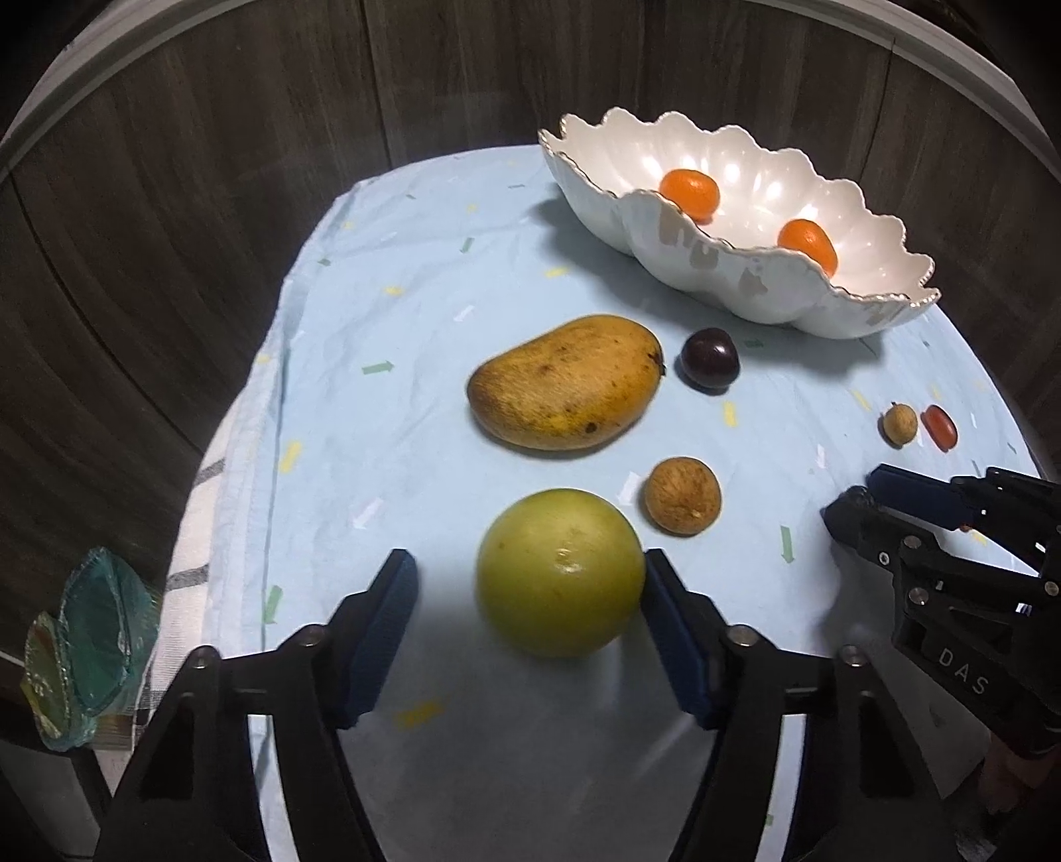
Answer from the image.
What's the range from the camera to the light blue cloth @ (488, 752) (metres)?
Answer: Somewhere near 0.097 metres.
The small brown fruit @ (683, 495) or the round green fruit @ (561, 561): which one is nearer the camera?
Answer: The round green fruit is closer.
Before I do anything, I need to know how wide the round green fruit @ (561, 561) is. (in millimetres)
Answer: 43 millimetres wide.
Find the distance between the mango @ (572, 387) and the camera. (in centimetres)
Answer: It's about 13.3 centimetres away.
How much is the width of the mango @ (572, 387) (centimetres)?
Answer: 4.5 centimetres
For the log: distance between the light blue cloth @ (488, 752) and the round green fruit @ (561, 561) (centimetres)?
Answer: My estimate is 6.8 centimetres.
